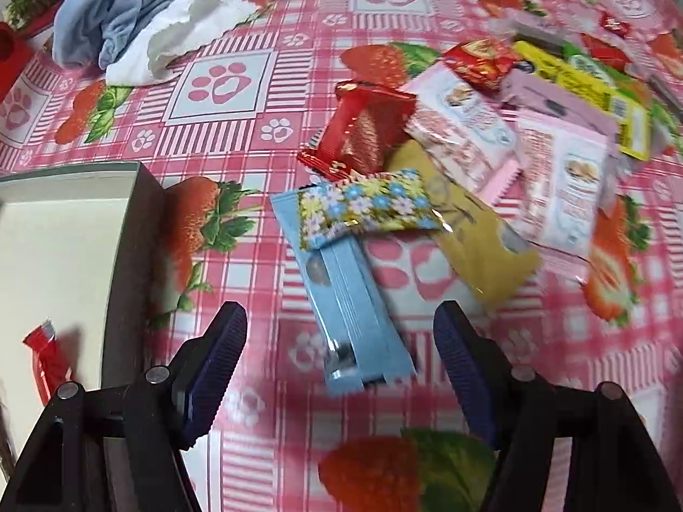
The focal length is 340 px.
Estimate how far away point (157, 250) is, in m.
0.163
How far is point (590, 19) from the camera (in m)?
0.253
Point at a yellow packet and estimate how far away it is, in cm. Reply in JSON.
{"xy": [488, 254], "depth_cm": 14.1}
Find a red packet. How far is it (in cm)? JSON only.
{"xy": [367, 123], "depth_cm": 15.6}
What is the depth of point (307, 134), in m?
0.189
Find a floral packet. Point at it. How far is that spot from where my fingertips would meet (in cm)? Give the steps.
Where the fingertips would meet: at (339, 309), depth: about 13.1 cm
Floral packet: at (388, 200), depth: about 14.3 cm
Forward = object depth - fingertip depth = 14.3 - 13.1 = 1.2 cm
Right of the fingertips: about 2.1 cm
Down from the fingertips: about -4.4 cm
Total distance = sqrt(forward^2 + right^2 + down^2) = sqrt(1.2^2 + 2.1^2 + (-4.4)^2) = 5.0 cm
